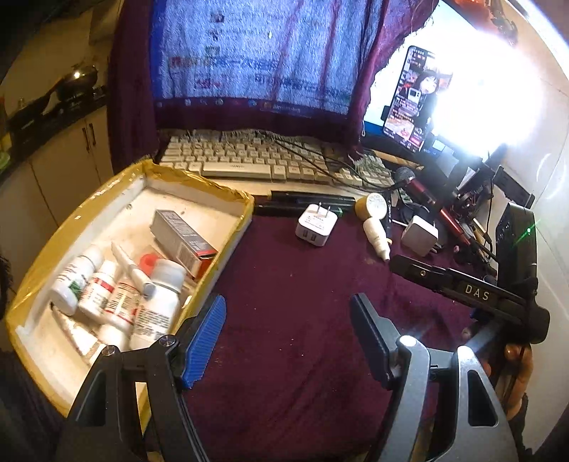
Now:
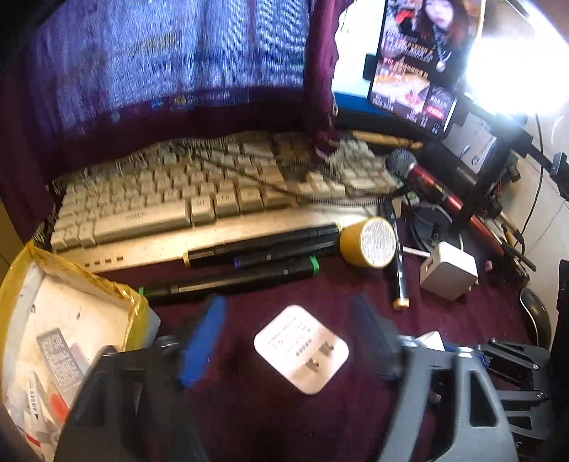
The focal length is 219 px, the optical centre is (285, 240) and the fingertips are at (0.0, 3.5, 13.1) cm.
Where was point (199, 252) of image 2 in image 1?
[277, 192]
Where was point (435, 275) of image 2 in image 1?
[409, 233]
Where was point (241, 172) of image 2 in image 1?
[303, 158]
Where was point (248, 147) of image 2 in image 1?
[306, 146]
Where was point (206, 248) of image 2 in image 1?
[281, 191]
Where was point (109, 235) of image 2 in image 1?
[215, 173]
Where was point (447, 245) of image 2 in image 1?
[418, 217]
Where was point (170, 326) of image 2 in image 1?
[254, 226]
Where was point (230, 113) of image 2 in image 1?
[299, 122]
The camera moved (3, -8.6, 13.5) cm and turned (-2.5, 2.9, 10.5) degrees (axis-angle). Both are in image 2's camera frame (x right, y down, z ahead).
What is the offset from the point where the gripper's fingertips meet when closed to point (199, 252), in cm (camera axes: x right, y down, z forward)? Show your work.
In image 1: (277, 192)
Lens distortion: small
Corrected for the turn = (277, 192) rotated by (2.5, -2.9, -10.5) degrees = (256, 185)
Parallax in y = 185 - 252 = -67 px
Pixels from centre = 185 - 240 = -55 px
Depth = (focal length * move down - pixels from centre * move ahead) / parallax = (219 * (-8.6) - (-55) * 13.5) / (-67) = (-1883.4 - (-742.5)) / (-67) = -1140.9 / (-67) = 17.0 cm
Right of the camera: about -7.1 cm
Down from the camera: about 1.0 cm
Offset = (right, down, depth) - fingertips = (-7.1, 1.0, 17.0) - (0.0, 3.5, 13.1) = (-7.1, -2.5, 3.9) cm
Would the fingertips close on that exact spot? no
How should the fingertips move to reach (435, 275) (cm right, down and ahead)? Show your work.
In image 1: (409, 233)
Lens distortion: too large to triangulate
Depth: about 16.0 cm
Right of the camera: about 13.4 cm
Down from the camera: about 3.2 cm
Offset = (right, down, depth) - fingertips = (13.4, 3.2, 16.0) - (0.0, 3.5, 13.1) = (13.4, -0.3, 2.9) cm
Would the fingertips close on that exact spot? no
